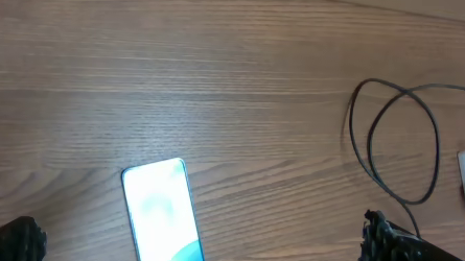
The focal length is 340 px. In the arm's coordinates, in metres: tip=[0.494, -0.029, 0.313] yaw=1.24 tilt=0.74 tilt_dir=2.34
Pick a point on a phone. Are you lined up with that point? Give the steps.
Phone: pixel (157, 191)
Going straight down, the gripper lands at: (97, 191)
Gap right in the image ≈ 0.066 m
Gap up in the image ≈ 0.001 m
Image right, in the arm's axes = (cos(yaw), sin(yaw)) = (cos(1.24), sin(1.24)) = (0.325, 0.946)
Image up, in the arm's axes = (-sin(yaw), cos(yaw)) = (-0.946, 0.325)
Move = gap right × image right + gap up × image up = 0.066 × (0.325, 0.946) + 0.001 × (-0.946, 0.325) = (0.021, 0.063) m
Goal = tip + move = (0.494, -0.029) + (0.021, 0.063) = (0.515, 0.034) m
Length of the move = √(0.021² + 0.063²) = 0.066 m
Lined up (within 0.02 m)? 0.066 ≥ 0.02, so no
